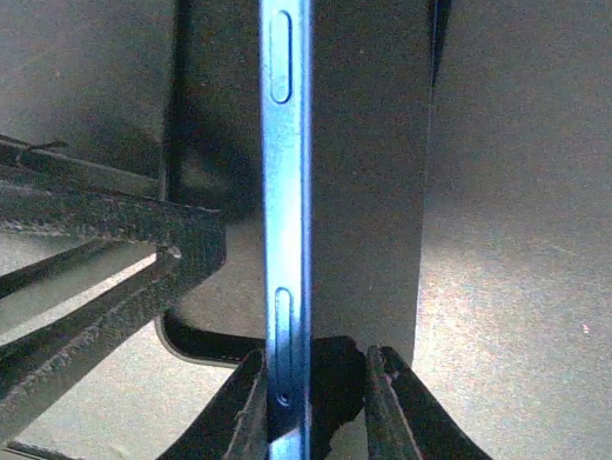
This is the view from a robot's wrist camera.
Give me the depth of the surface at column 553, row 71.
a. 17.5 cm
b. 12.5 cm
b.
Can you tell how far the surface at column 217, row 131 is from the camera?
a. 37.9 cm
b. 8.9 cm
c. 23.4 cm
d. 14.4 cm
d.
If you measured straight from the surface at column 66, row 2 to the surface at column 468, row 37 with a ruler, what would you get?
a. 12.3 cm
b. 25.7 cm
a.
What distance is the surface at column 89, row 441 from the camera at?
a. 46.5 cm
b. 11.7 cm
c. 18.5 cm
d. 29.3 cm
c.
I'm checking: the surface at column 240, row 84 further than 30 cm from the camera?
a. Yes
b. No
b.
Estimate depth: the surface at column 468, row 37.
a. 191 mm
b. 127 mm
b.
